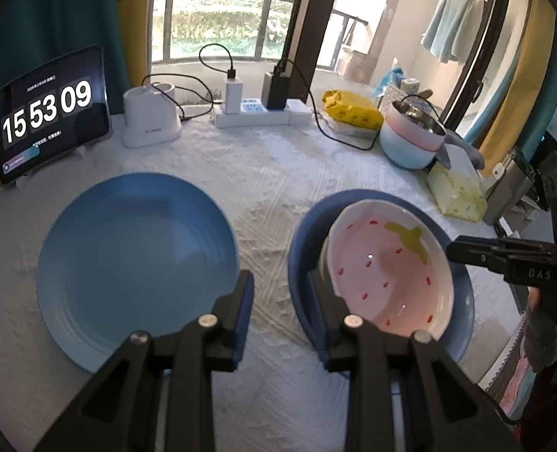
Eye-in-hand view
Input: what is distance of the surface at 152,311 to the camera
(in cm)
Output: 16.4 centimetres.
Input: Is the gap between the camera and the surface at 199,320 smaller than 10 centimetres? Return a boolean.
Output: True
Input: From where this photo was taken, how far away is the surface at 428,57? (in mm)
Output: 1494 millimetres.
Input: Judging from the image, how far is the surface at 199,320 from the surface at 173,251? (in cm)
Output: 13.7 centimetres.
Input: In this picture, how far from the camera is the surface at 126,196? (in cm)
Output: 20.4 centimetres.
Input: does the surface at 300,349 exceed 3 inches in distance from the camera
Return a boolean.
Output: True
